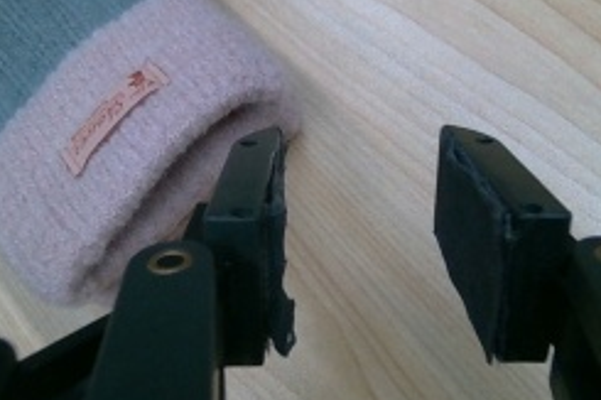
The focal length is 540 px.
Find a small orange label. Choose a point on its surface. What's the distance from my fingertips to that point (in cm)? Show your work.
Where the fingertips would meet: pixel (357, 163), depth ≈ 11.2 cm
Small orange label: pixel (148, 79), depth ≈ 13.2 cm
Forward = object depth - fingertip depth = 13.2 - 11.2 = 2.0 cm
Right of the fingertips ≈ -5.0 cm
Down from the fingertips ≈ -2.0 cm
Total distance = sqrt(forward^2 + right^2 + down^2) = sqrt(2.0^2 + (-5.0)^2 + (-2.0)^2) = 5.7 cm
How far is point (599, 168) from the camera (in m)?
0.151
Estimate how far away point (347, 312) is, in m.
0.143
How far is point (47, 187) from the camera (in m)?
0.128
